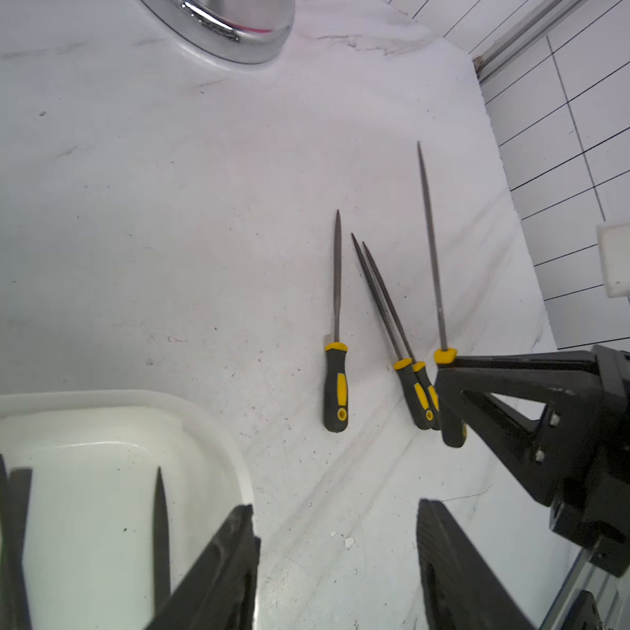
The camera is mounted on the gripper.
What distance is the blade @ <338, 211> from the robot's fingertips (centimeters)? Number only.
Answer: 26.8
